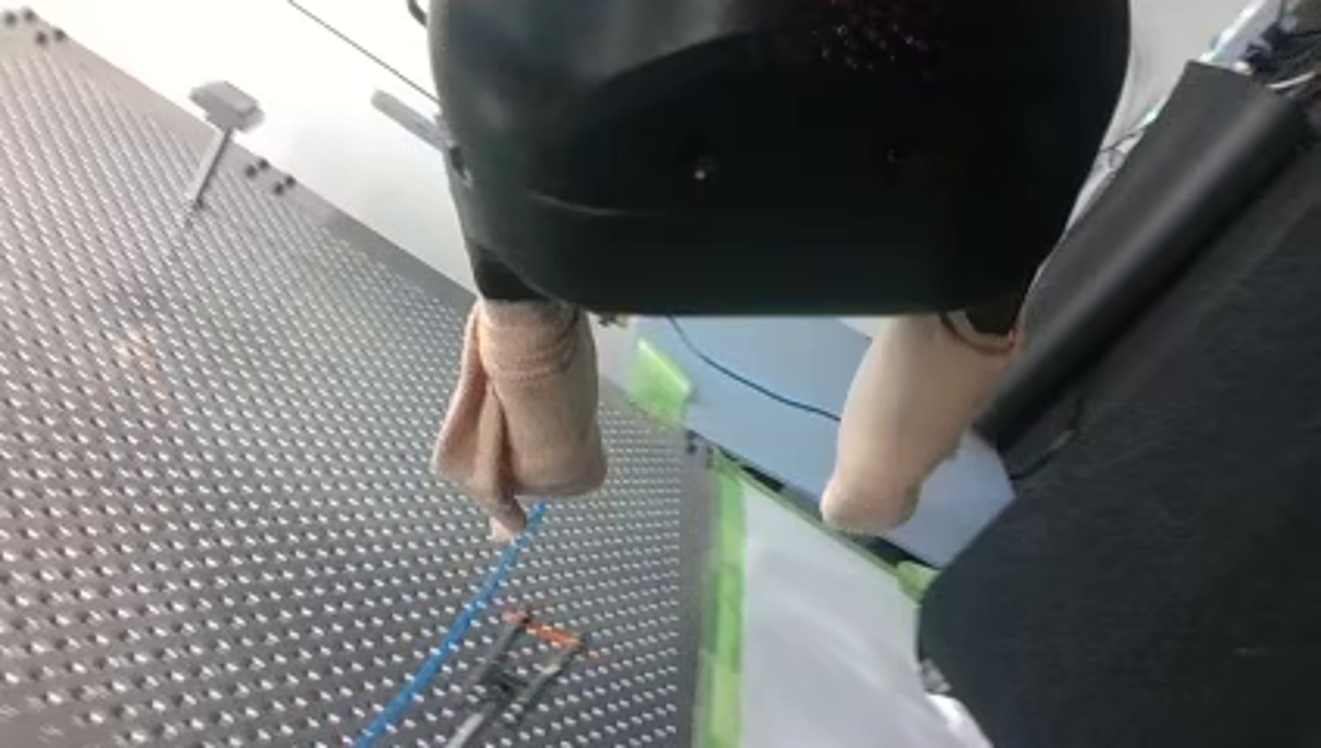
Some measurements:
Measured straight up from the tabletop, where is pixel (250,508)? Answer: approx. 0.0 inches
